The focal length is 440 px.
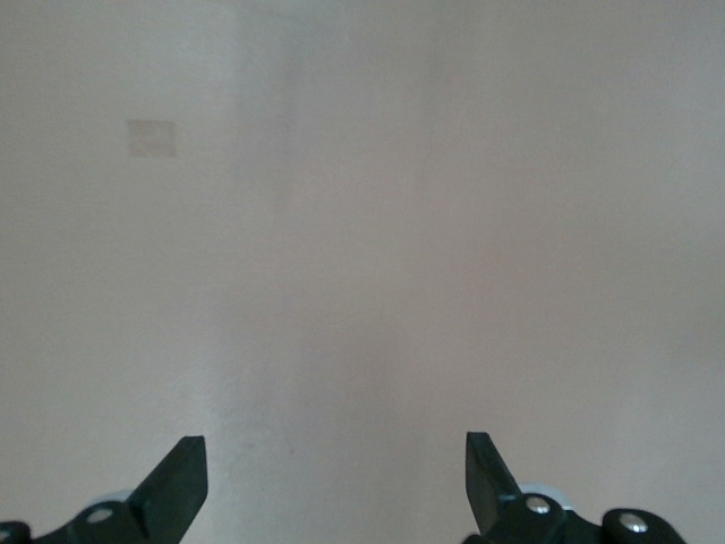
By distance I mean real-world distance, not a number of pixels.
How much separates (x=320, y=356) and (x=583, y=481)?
0.286 meters

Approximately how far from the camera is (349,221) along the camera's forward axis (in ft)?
1.068

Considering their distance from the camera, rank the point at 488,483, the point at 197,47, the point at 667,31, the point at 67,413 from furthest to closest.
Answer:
the point at 667,31 > the point at 67,413 > the point at 197,47 > the point at 488,483

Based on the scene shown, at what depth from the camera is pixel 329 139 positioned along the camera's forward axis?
31.2 centimetres

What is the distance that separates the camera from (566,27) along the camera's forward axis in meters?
0.335

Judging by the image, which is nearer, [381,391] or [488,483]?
[488,483]

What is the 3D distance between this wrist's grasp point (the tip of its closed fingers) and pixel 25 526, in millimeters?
93

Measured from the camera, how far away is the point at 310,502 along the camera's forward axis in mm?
358

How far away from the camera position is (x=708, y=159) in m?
0.382

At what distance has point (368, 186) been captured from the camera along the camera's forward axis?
324 mm

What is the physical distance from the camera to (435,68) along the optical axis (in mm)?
319

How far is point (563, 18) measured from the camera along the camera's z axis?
1.093 feet

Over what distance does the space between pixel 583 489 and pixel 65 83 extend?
53.1 centimetres

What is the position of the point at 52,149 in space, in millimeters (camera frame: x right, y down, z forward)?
(-200, -82, 278)

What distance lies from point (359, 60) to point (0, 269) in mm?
277

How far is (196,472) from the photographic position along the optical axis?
0.142 m

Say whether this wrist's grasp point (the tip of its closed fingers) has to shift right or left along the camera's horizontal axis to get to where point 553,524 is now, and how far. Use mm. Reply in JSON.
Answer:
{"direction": "right", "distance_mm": 52}

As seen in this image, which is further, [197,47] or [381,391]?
[381,391]

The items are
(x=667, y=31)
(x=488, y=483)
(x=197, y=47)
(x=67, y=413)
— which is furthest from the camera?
(x=667, y=31)

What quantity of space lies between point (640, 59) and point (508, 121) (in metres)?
0.127

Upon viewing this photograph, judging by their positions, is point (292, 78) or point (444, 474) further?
point (444, 474)

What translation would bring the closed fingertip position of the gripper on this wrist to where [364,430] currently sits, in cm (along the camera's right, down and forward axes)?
(0.9, 6.2, 19.3)

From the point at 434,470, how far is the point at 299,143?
0.290 meters

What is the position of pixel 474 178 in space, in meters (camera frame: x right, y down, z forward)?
(0.084, -0.076, 0.340)

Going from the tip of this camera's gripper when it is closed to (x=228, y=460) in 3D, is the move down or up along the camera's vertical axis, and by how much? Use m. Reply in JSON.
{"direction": "down", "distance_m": 0.080}

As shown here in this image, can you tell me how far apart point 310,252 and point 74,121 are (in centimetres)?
17.3

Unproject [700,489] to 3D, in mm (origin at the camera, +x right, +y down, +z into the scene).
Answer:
(342, 217, 446)
